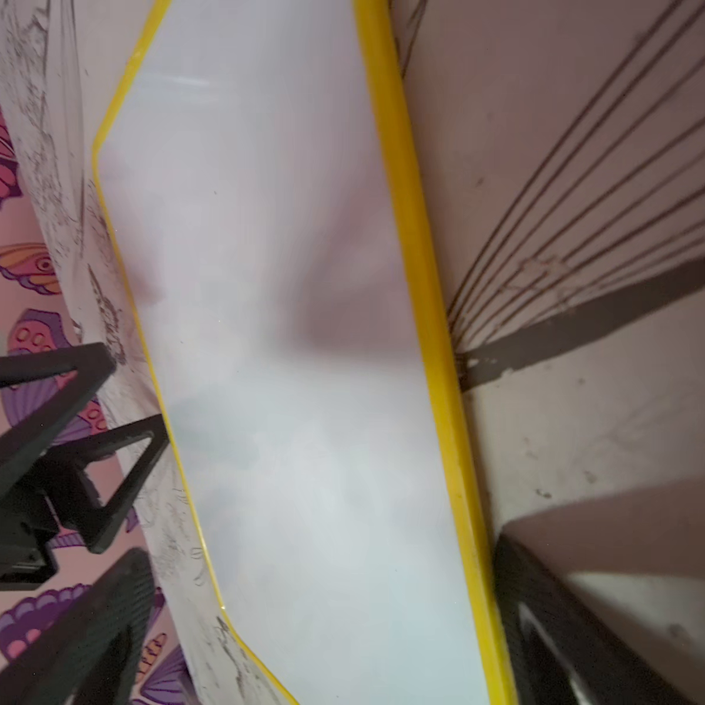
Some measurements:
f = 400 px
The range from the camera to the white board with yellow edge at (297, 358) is 13.1 centimeters.
